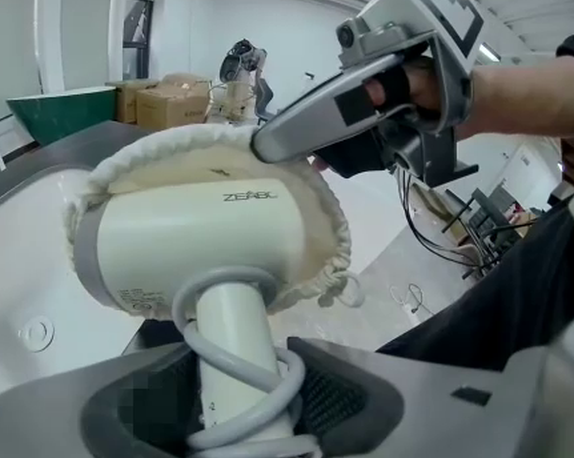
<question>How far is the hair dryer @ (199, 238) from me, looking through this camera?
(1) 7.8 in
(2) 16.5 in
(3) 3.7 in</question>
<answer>(3) 3.7 in</answer>
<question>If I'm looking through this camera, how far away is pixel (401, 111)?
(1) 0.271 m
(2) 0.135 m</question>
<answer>(2) 0.135 m</answer>
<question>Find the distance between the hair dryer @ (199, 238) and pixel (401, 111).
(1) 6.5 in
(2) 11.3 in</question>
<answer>(1) 6.5 in</answer>
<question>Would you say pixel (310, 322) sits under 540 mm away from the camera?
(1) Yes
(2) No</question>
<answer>(2) No</answer>
